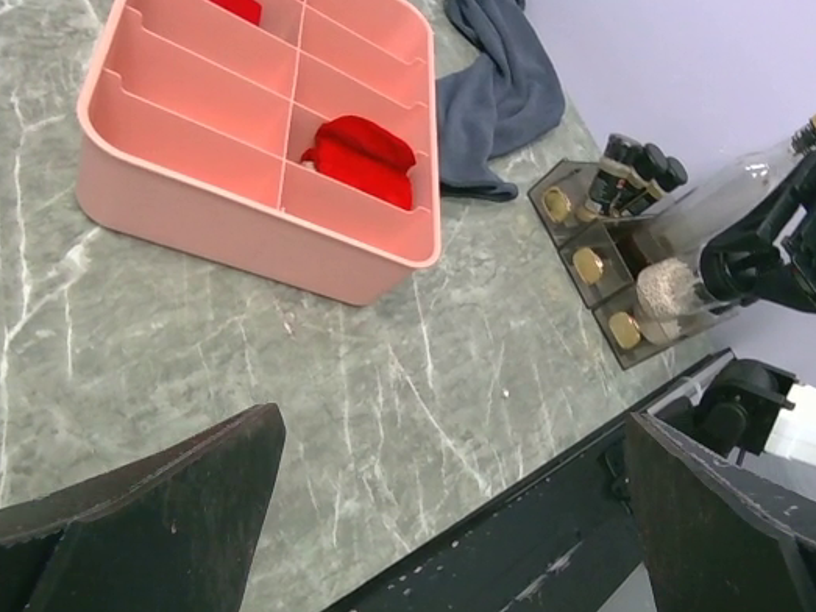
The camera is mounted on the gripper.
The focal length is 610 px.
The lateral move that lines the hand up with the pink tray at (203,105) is 20 centimetres to the left.
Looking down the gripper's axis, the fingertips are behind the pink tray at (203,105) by 34 centimetres.
